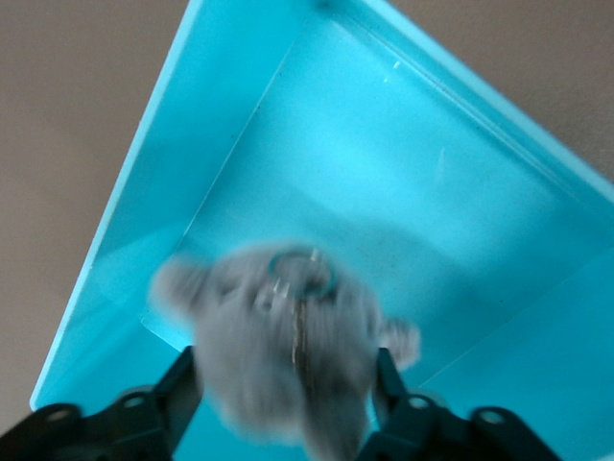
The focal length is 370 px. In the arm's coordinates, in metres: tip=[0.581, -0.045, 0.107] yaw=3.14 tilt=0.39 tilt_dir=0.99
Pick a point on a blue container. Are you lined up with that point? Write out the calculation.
Blue container: pixel (145, 183)
Going straight down, the gripper lands at: (286, 375)
Gap right in the picture ≈ -0.071 m
Gap up in the picture ≈ 0.077 m
Picture right, in the arm's axes = (cos(yaw), sin(yaw)) = (cos(3.14), sin(3.14)) = (-1.000, 0.002)
Picture up, in the arm's axes = (-sin(yaw), cos(yaw)) = (-0.002, -1.000)
Move = gap right × picture right + gap up × picture up = -0.071 × (-1.000, 0.002) + 0.077 × (-0.002, -1.000) = (0.071, -0.077) m
Goal = tip + move = (0.581, -0.045) + (0.071, -0.077) = (0.652, -0.122) m
Distance to move = √(0.071² + (-0.077)²) = 0.105 m
Lined up (within 0.02 m)? 0.105 ≥ 0.02, so no
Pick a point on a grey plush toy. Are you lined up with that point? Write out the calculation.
Grey plush toy: pixel (283, 360)
Going straight down, the gripper lands at: (286, 375)
Gap right in the picture ≈ 0.003 m
Gap up in the picture ≈ 0.018 m
Picture right, in the arm's axes = (cos(yaw), sin(yaw)) = (cos(3.14), sin(3.14)) = (-1.000, 0.002)
Picture up, in the arm's axes = (-sin(yaw), cos(yaw)) = (-0.002, -1.000)
Move = gap right × picture right + gap up × picture up = 0.003 × (-1.000, 0.002) + 0.018 × (-0.002, -1.000) = (-0.003, -0.018) m
Goal = tip + move = (0.581, -0.045) + (-0.003, -0.018) = (0.578, -0.063) m
Distance to move = √((-0.003)² + (-0.018)²) = 0.018 m
Lined up (within 0.02 m)? 0.018 < 0.02, so yes
